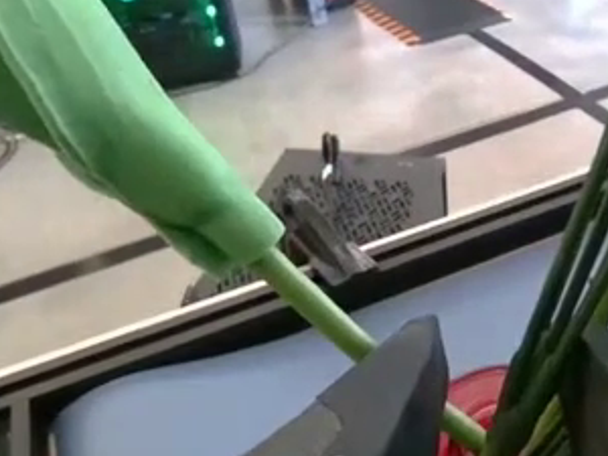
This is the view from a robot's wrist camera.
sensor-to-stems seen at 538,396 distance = 10cm
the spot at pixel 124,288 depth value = 171cm
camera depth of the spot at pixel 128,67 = 9cm
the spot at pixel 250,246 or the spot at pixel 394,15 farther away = The spot at pixel 394,15
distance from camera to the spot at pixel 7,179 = 223cm
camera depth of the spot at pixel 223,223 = 10cm
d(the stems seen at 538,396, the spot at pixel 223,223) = 5cm
